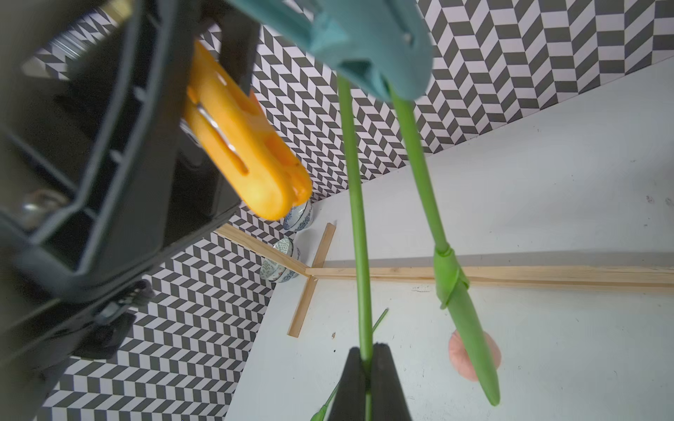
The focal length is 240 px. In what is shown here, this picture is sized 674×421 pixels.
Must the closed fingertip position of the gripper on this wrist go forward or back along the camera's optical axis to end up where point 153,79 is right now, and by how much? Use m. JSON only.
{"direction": "back", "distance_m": 0.040}

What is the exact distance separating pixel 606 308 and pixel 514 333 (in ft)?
0.279

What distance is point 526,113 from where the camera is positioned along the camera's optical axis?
38.7 cm

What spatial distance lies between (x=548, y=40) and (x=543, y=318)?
328 mm

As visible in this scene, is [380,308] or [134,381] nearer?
[380,308]

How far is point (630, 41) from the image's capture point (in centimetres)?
28.4

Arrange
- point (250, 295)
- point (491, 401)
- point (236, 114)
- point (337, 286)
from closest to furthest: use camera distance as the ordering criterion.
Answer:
point (236, 114), point (491, 401), point (337, 286), point (250, 295)

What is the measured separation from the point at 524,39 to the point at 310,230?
22.65 inches

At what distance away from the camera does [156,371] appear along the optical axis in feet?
1.886

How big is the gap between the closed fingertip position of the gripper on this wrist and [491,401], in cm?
12.5

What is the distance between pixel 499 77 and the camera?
359mm

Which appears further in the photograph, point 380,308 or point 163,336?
point 163,336

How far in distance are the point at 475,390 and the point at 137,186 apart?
336mm

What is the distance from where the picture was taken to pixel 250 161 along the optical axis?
0.215 ft

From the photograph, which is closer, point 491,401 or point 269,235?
point 491,401

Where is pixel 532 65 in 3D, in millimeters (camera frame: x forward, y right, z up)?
(335, 252, 208)

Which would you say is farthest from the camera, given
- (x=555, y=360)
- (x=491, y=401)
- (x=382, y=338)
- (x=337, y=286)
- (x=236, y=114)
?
(x=337, y=286)

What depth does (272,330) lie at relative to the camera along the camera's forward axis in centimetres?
58.9

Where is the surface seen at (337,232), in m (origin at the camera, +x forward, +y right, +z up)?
(0.592, -0.041, -0.028)

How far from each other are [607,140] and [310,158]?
1.853 feet

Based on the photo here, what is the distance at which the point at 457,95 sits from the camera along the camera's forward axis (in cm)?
40.0

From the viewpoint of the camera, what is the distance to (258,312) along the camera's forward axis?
0.762 meters

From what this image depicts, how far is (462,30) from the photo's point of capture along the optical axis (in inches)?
12.81

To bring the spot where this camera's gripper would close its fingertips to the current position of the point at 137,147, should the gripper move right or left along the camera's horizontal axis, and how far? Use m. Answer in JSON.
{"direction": "left", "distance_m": 0.055}

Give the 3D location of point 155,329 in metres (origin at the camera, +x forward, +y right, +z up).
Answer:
(0.578, -0.490, -0.250)

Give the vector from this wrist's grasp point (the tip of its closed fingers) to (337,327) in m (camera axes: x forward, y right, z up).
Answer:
(0.347, -0.031, -0.137)

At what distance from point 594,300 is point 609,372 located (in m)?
0.060
